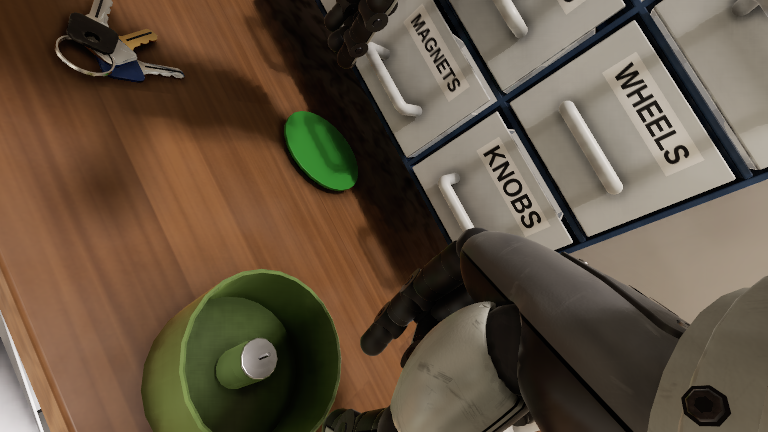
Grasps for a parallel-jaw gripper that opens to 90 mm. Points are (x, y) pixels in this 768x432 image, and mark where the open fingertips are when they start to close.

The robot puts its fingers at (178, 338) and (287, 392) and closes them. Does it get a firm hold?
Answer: No

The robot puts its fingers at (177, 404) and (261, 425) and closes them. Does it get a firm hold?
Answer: No

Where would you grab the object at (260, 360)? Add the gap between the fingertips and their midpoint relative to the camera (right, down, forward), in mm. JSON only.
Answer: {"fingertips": [[226, 327], [248, 410]], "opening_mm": 42, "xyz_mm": [-75, 77, 176]}

